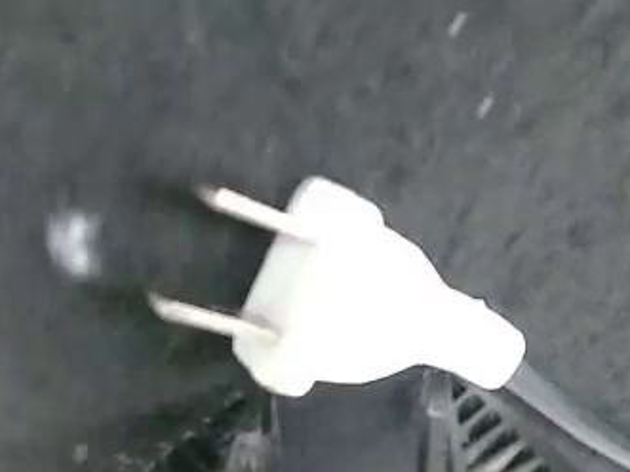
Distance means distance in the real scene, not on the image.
A straight line from the spot at pixel (x=480, y=25) to the spot at pixel (x=324, y=324) would be 1.5 inches long.
Relative to the camera, the white two-prong plug @ (x=347, y=307) sits at a depth of 4.1 inches.
The spot at pixel (x=250, y=427) lies at a distance from the spot at pixel (x=356, y=332) of about 0.8 inches.
The spot at pixel (x=400, y=244) and the white two-prong plug @ (x=347, y=307) sit about 0.4 inches from each other.
distance from the spot at pixel (x=80, y=335) to the spot at pixel (x=292, y=383) is roughly 1.0 inches
Seen from the camera, the spot at pixel (x=356, y=332) lies at a depth of 4.1 inches.
Seen from the camera, the spot at pixel (x=292, y=383) lies at a depth of 4.2 inches.
The z-distance from the camera to the spot at pixel (x=480, y=25) is 4.0 inches.
